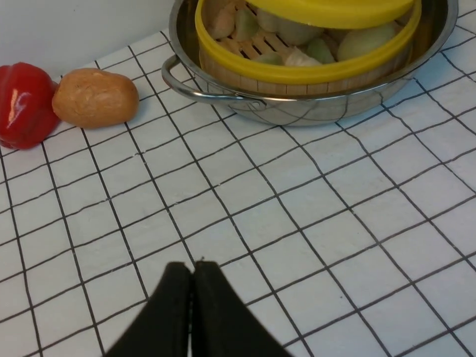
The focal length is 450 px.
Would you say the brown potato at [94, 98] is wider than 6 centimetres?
Yep

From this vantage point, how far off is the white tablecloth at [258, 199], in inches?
16.1

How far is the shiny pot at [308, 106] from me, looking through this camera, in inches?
15.6

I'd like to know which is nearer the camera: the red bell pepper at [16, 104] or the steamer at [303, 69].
steamer

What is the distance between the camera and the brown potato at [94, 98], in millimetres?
457

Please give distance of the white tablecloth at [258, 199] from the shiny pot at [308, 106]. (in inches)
3.7

